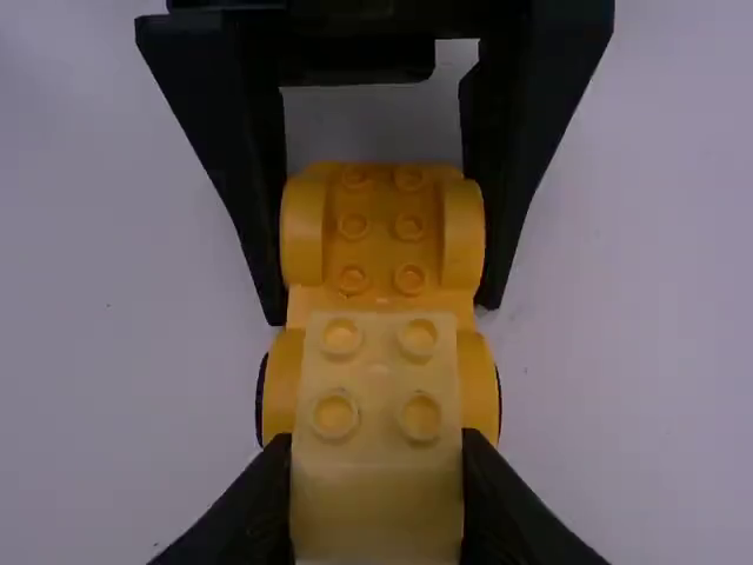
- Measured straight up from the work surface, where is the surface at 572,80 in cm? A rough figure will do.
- roughly 6 cm
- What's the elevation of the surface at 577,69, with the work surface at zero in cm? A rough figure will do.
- roughly 6 cm
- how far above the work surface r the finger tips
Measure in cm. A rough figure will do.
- roughly 4 cm
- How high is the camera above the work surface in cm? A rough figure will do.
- roughly 14 cm
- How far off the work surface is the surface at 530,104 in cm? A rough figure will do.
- roughly 6 cm
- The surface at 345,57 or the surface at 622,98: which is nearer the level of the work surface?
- the surface at 622,98
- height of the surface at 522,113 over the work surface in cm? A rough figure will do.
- roughly 6 cm
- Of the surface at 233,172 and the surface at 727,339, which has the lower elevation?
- the surface at 727,339
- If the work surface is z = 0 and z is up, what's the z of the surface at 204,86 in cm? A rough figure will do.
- roughly 7 cm
